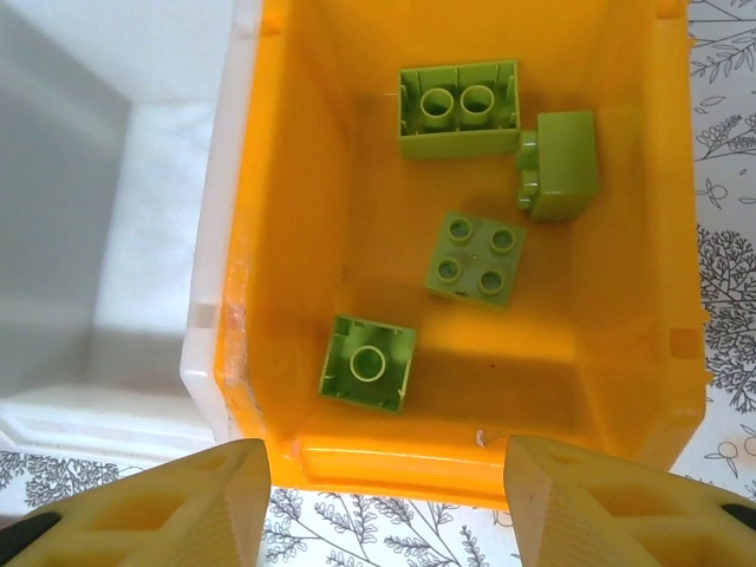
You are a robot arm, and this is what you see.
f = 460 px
Q1. If this photo were mirrored left to right, would the part of the white container at (100, 77) end up on the right half?
A1. yes

Q2. Which side of the orange-yellow container at (588, 363) would you tap to send it toward the middle of the picture, left or right?
A2. right

